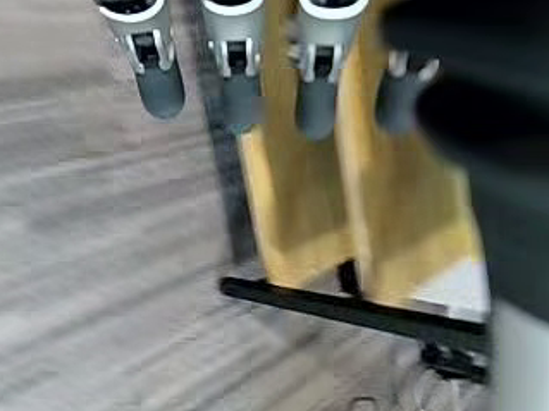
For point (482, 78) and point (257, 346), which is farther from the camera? Point (257, 346).
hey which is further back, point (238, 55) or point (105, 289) Point (105, 289).
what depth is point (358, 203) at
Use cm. ~57.5 centimetres.
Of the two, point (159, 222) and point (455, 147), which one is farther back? Point (159, 222).
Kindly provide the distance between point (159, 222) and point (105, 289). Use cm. ~10.6 centimetres.
